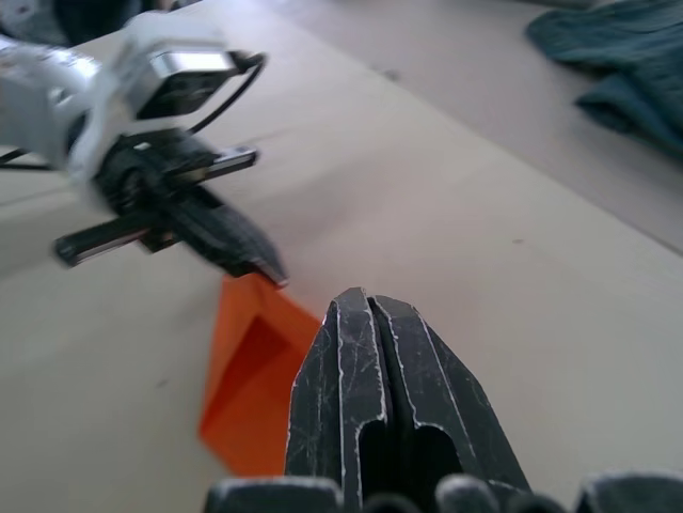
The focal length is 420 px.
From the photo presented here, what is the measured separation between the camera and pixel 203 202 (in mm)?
218

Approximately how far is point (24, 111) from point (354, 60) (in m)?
0.308

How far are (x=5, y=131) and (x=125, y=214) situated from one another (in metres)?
0.105

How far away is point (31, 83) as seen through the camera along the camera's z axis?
218mm

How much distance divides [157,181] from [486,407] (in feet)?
0.599

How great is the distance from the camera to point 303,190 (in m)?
0.302

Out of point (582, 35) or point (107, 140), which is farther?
point (582, 35)

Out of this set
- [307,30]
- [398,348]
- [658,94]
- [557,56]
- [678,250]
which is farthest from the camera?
[307,30]

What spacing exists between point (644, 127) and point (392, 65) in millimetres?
229

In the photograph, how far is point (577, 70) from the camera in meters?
0.379

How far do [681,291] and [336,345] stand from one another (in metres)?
0.237

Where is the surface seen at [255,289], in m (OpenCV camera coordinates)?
(-0.043, 0.018, 0.211)

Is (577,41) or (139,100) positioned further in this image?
(577,41)

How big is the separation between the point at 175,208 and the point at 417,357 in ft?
0.566

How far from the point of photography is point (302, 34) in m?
0.489

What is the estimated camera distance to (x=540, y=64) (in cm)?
39.3

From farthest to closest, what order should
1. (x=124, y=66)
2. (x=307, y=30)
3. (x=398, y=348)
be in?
1. (x=307, y=30)
2. (x=124, y=66)
3. (x=398, y=348)

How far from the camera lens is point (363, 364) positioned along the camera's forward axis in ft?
0.220

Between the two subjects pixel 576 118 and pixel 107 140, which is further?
pixel 576 118

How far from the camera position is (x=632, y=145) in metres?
0.303

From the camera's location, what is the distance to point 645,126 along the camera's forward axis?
302mm

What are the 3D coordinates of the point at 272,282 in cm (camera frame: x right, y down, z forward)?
(-3.4, 1.4, 20.6)

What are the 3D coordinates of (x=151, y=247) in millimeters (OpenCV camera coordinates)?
(-100, -3, 219)
